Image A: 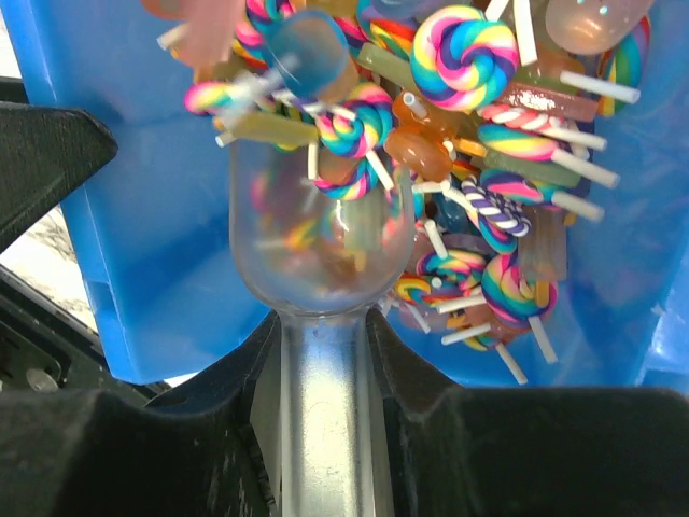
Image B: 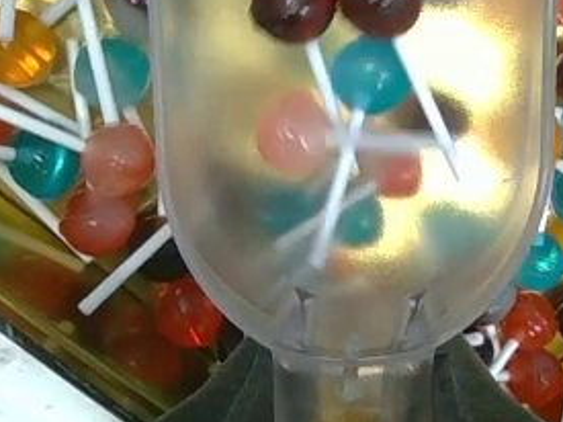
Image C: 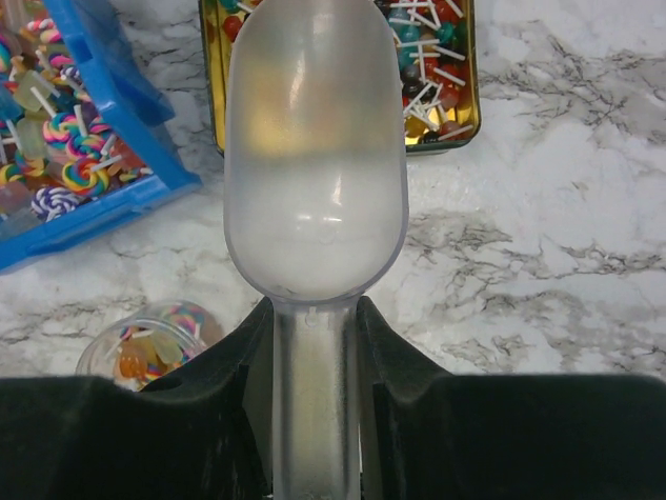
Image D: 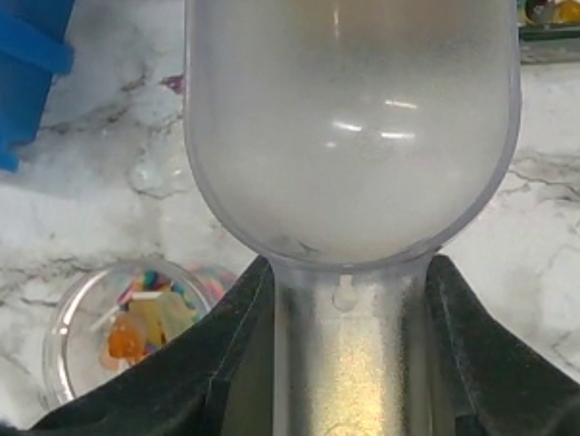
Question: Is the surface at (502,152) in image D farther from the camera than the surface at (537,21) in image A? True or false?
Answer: True.

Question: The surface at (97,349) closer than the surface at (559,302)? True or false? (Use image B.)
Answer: True.

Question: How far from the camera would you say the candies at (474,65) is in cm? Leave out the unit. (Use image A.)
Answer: 9.9

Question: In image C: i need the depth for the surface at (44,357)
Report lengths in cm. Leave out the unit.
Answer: 32.0

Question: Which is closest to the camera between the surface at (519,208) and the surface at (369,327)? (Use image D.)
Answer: surface at (369,327)

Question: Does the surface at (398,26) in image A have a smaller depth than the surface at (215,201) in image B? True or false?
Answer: True.

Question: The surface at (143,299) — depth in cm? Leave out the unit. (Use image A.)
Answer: 12.4

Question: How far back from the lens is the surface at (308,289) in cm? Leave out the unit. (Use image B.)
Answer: 12.6

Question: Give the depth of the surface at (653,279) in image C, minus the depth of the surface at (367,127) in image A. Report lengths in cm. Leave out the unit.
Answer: 21.5

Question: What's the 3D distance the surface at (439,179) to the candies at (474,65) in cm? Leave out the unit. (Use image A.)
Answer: 3.1

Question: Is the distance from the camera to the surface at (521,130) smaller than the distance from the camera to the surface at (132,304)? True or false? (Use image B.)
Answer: True.

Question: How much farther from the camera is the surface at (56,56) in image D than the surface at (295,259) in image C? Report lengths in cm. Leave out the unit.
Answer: 30.0

